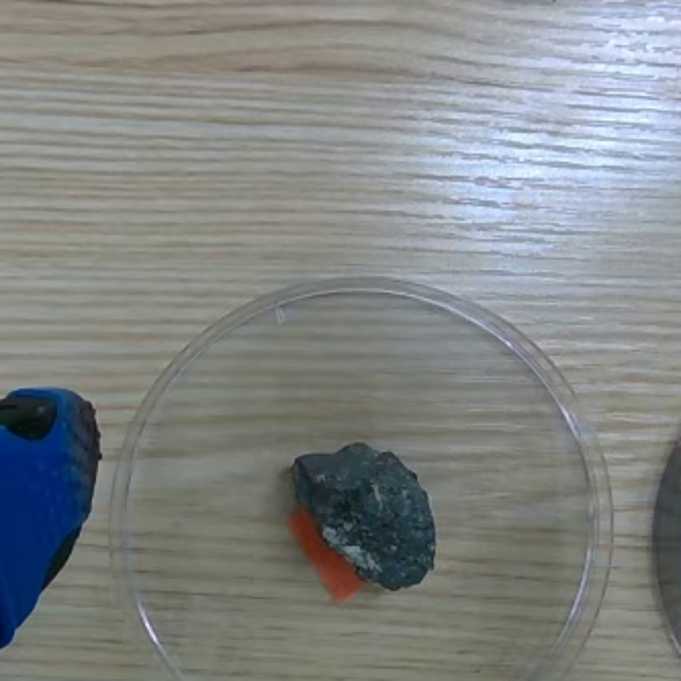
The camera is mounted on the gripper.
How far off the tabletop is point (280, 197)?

Its height is 0.0 inches.

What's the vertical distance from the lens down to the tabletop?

It's 6.2 inches up.

